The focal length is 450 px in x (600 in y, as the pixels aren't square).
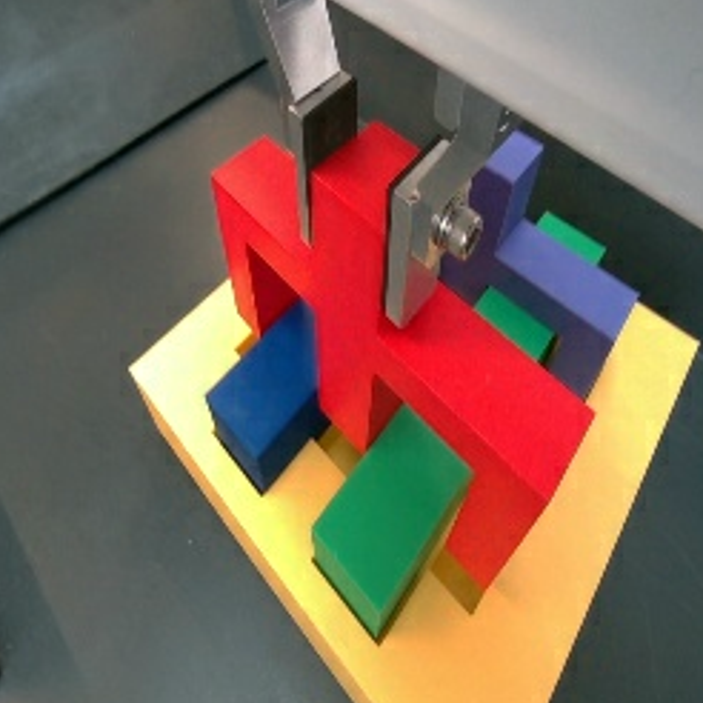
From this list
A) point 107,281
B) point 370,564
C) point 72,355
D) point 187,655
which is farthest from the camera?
point 107,281

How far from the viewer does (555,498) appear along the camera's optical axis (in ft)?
0.702

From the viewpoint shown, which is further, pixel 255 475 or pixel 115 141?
pixel 115 141

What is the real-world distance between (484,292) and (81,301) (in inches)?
11.73

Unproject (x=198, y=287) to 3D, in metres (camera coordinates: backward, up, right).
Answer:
(-0.347, 0.038, -0.120)

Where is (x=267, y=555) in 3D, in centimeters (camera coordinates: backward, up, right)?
(-20.0, -6.9, -3.8)

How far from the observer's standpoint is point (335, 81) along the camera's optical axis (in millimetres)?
135

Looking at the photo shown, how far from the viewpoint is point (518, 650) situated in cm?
18.4

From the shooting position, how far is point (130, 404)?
0.979ft

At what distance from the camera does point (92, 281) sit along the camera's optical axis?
1.148ft

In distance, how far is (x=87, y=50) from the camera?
1.343ft

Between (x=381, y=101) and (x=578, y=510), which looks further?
(x=381, y=101)

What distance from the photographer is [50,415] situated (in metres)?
0.293

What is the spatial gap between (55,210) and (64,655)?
29.2 centimetres

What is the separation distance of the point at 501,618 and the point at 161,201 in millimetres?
363

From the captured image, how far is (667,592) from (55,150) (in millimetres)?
520

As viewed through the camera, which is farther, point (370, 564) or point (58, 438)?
point (58, 438)

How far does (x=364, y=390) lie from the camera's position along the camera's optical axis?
0.176 metres

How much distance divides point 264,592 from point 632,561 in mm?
208

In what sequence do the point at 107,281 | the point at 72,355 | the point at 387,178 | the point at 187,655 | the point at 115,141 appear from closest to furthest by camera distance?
1. the point at 387,178
2. the point at 187,655
3. the point at 72,355
4. the point at 107,281
5. the point at 115,141

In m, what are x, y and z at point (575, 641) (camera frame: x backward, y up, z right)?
(-0.234, -0.114, 0.117)

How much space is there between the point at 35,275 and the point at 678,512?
473 millimetres

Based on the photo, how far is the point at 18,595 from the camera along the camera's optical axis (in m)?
0.241
